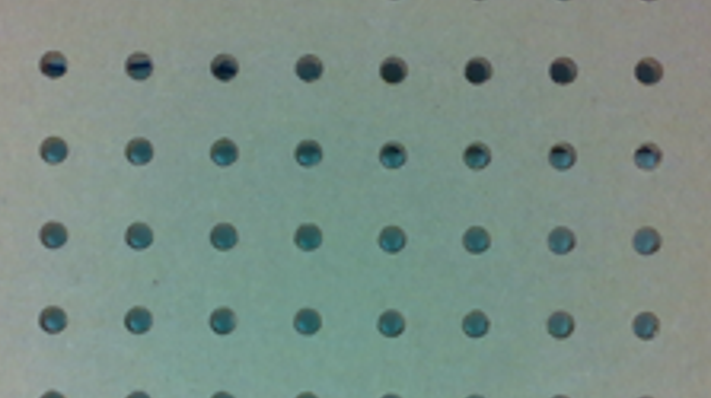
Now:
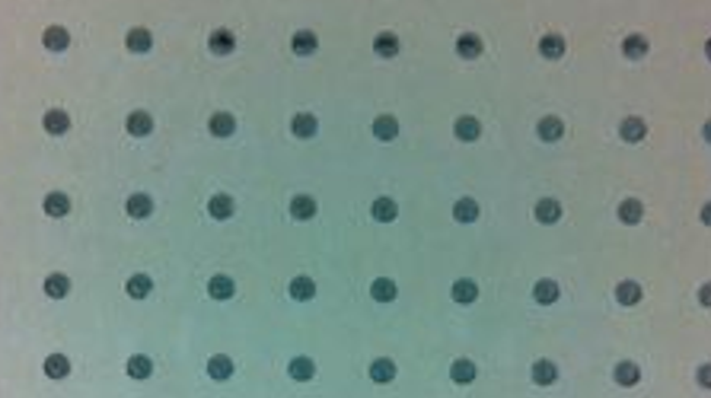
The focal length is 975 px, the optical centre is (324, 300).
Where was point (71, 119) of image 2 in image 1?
[69, 232]
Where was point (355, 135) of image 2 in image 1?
[361, 247]
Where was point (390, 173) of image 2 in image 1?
[397, 286]
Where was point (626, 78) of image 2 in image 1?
[639, 188]
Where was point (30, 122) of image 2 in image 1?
[26, 235]
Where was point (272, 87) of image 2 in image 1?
[275, 199]
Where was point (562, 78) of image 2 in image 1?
[573, 188]
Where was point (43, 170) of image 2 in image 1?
[39, 284]
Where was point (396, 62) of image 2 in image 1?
[403, 172]
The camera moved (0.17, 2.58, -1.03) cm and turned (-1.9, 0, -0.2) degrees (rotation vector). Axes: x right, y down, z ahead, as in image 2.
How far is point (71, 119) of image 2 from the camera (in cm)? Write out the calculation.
Match in image 1: (69, 232)
Lens distortion: small
Corrected for the turn = (69, 232) rotated by (1.9, 0, 0.2) degrees = (69, 199)
Shift in y = 199 - 119 = 80 px
Pixels from centre = 199 - 300 = -101 px
Depth = (focal length × move down - pixels from centre × move ahead) / shift = (975 × 2.58 - (-101) × (-1.03)) / 80 = (2515.5 - 104.03) / 80 = 2411.47 / 80 = 30.1 cm
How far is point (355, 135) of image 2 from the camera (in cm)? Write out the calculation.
Match in image 1: (361, 247)
Lens distortion: small
Corrected for the turn = (361, 247) rotated by (1.9, 0, 0.2) degrees = (361, 215)
Shift in y = 215 - 135 = 80 px
Pixels from centre = 215 - 300 = -85 px
Depth = (focal length × move down - pixels from centre × move ahead) / shift = (975 × 2.58 - (-85) × (-1.03)) / 80 = (2515.5 - 87.55) / 80 = 2427.95 / 80 = 30.3 cm
